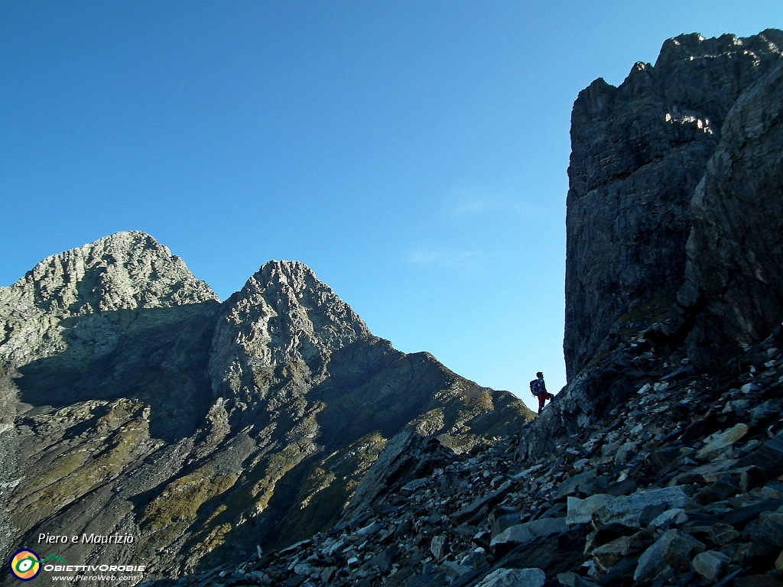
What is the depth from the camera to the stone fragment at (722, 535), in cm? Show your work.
Edge pixels: (709, 534), (739, 534)
Real size across the line of sight ≈ 36.2 cm
Size in the image = 739 − 709 = 30 px
Focal length ≈ 460 px
Depth = focal length × real size ÷ size in the image = 460 × 36.2 ÷ 30 = 555.1 cm
